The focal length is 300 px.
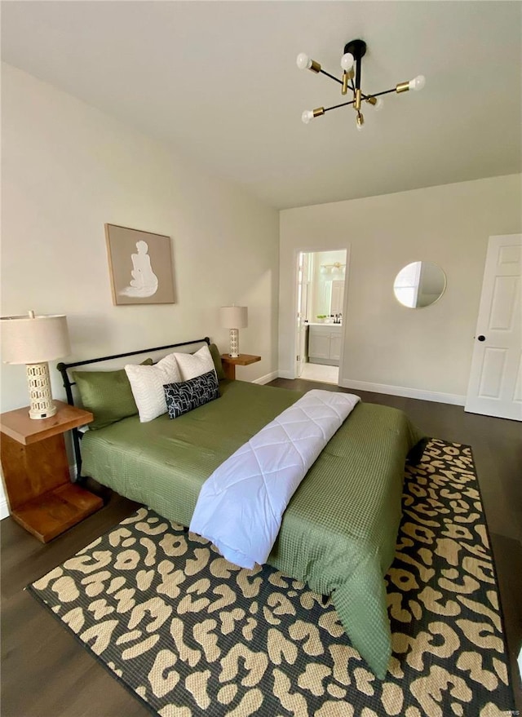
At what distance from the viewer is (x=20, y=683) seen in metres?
1.20

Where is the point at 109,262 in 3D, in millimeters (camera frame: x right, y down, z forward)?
(-1241, -790, 2484)

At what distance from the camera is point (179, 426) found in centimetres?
227

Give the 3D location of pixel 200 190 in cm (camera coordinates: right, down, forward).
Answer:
(-66, -182, 329)

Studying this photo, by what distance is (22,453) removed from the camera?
2072 mm

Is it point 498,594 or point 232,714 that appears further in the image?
point 498,594

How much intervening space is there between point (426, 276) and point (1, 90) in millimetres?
4386

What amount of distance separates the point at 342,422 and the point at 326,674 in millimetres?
1335

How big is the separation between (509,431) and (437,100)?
3210mm

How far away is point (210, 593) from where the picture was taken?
155cm

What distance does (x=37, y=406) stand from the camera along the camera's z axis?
1.90m

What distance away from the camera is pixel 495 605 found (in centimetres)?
150

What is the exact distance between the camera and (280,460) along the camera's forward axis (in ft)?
5.46

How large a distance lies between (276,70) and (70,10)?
1079mm

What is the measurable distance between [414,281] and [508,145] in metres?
1.63

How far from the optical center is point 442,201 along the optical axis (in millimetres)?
3764

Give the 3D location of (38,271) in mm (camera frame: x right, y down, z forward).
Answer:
(-1524, -598, 2076)

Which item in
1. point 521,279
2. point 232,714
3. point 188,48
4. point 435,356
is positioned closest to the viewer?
point 232,714

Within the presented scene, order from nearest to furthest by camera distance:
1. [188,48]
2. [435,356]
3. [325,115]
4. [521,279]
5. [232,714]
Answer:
[232,714] < [188,48] < [325,115] < [521,279] < [435,356]

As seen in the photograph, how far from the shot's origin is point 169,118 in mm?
2357

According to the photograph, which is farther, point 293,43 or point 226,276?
point 226,276

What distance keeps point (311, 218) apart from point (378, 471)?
4.08 meters

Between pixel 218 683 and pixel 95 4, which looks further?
pixel 95 4
